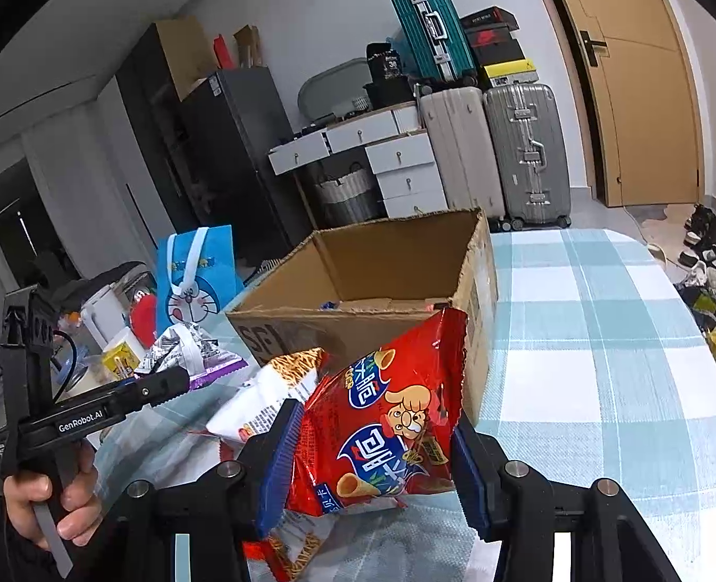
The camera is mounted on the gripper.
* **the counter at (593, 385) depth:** 0.19 m
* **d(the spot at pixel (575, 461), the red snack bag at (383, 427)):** 0.15 m
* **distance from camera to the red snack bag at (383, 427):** 0.10 m
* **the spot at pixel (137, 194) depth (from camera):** 2.53 m
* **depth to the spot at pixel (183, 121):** 1.89 m
